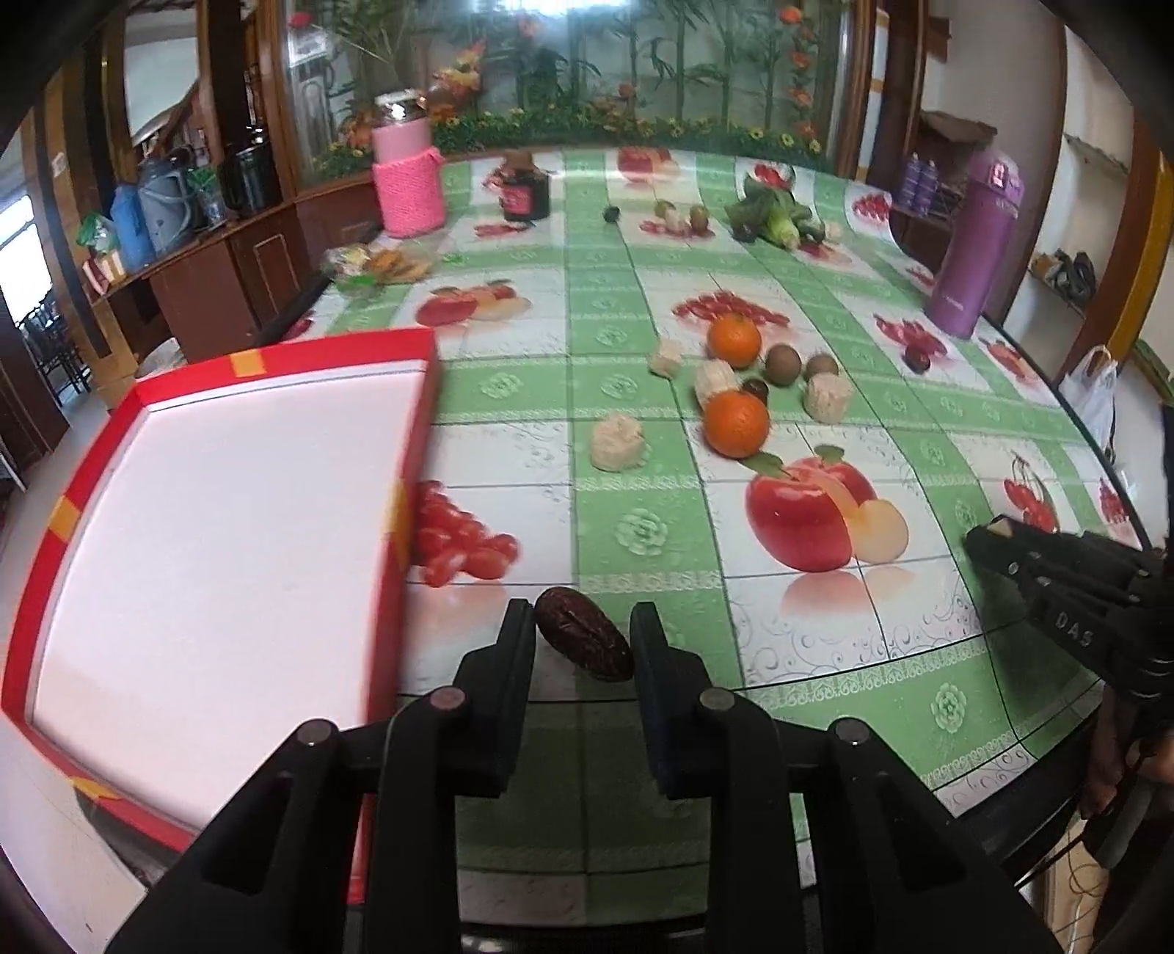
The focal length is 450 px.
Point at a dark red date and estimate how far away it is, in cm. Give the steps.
Location: (584, 644)
Endpoints: (541, 593), (628, 680)
Apparent size = √((628 - 541)² + (680 - 593)²) = 123 px
Real size ≈ 3.8 cm
Depth = focal length × real size / apparent size = 450 × 3.8 / 123 = 13.9 cm
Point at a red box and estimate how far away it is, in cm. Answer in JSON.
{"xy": [412, 470], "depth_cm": 18.1}
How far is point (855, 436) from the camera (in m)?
0.227
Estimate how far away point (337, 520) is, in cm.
17.9
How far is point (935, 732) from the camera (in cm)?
12.2
